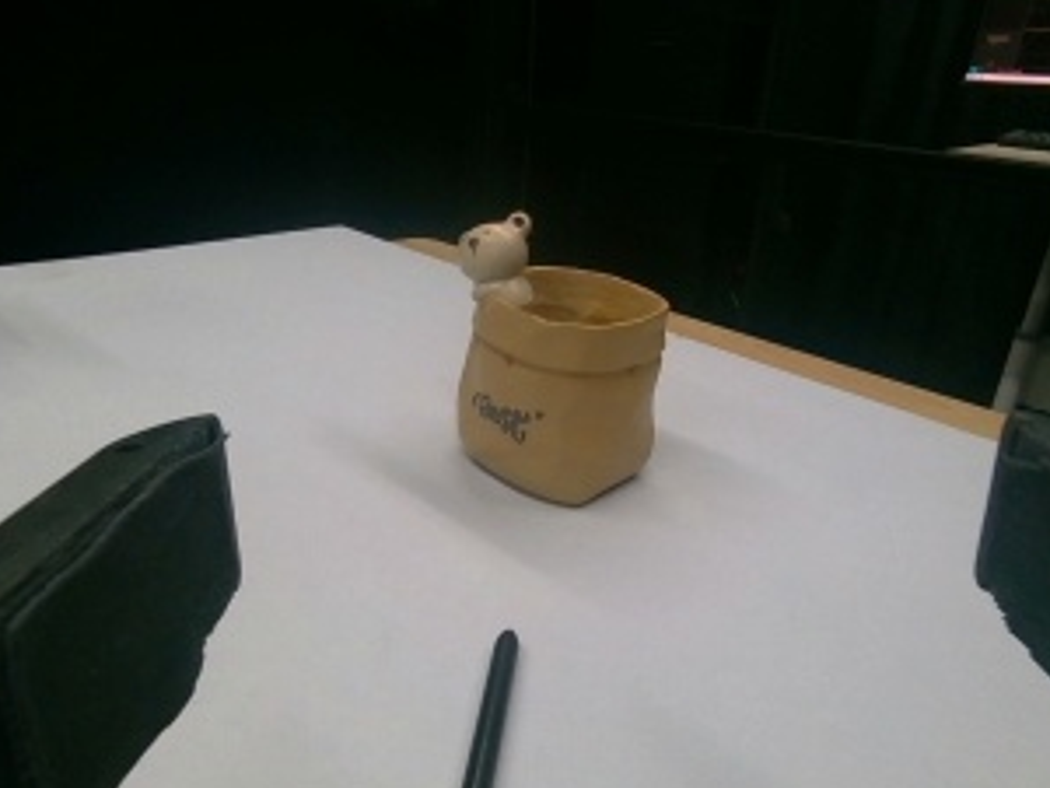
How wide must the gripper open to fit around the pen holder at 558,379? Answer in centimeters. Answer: 7.7 centimeters
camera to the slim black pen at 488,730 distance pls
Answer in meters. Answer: 0.197 meters
